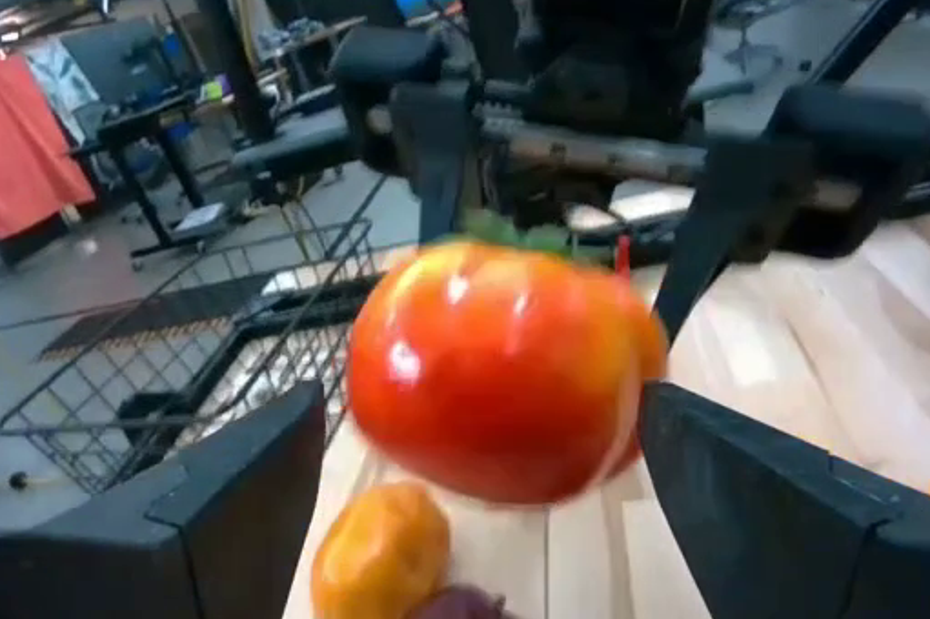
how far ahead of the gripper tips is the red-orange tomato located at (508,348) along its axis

Roughly 0.4 inches.

